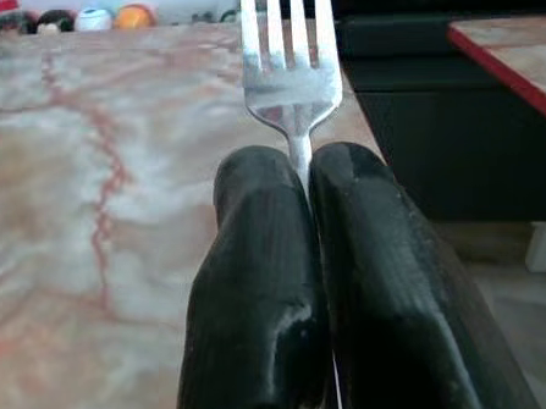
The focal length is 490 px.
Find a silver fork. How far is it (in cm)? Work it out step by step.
Location: (292, 97)
Endpoints: (244, 70), (337, 57)
Size in pixels = sqrt((337 - 244)^2 + (70 - 57)^2) = 94 px
True size: about 2.3 cm
Distance = focal length * true size / size in pixels = 490 * 2.3 / 94 = 12.0 cm
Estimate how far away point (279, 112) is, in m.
0.116
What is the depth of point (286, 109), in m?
0.116
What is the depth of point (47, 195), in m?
0.343
